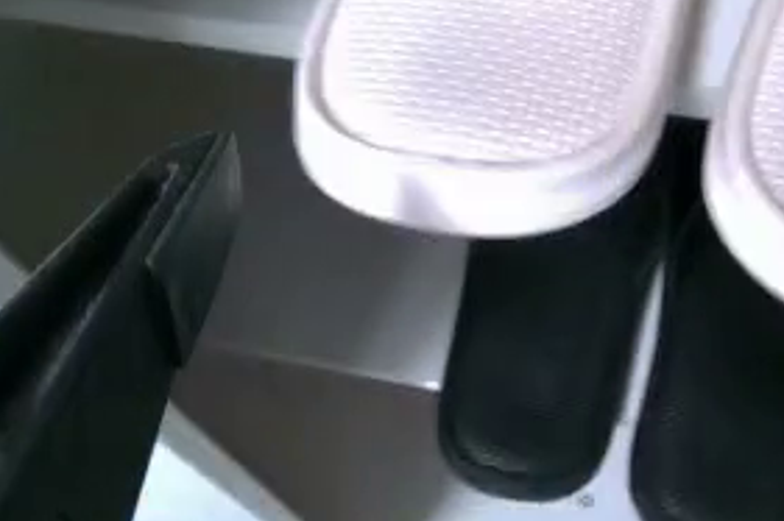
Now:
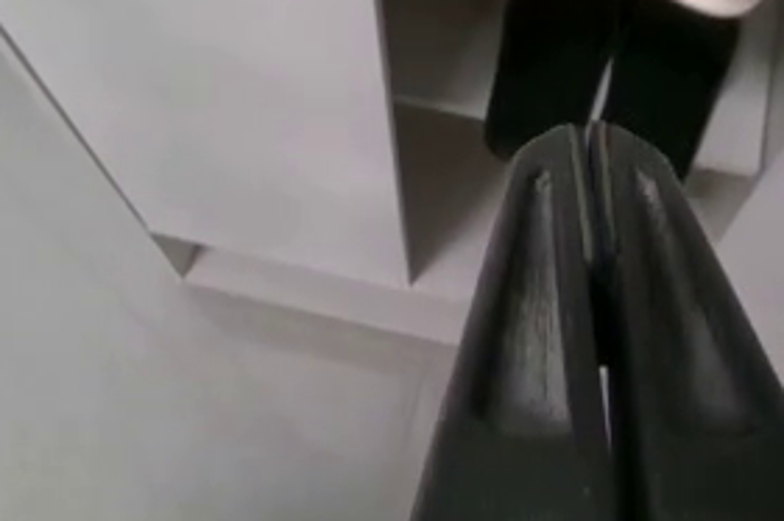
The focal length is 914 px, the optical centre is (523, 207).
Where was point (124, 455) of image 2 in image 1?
out of view
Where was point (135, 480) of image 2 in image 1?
out of view
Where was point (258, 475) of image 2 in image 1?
out of view
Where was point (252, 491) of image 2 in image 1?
out of view
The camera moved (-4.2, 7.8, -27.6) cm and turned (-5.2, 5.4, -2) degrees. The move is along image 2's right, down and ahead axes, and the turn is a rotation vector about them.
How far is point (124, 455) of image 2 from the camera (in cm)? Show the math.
In image 1: out of view, so can't triangulate
Depth by eye: about 90.1 cm
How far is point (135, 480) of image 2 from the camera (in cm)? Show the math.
In image 1: out of view, so can't triangulate
Depth by eye: about 90.3 cm
